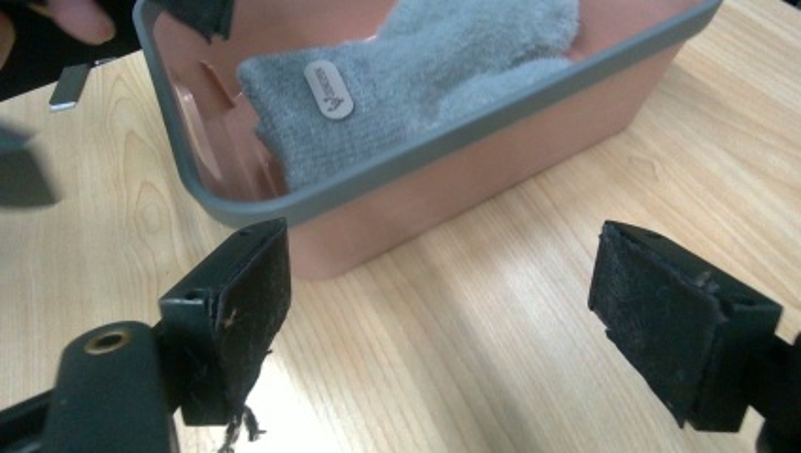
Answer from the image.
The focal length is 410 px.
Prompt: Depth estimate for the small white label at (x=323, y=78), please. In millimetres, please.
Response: 201

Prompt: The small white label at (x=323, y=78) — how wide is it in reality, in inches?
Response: 0.7

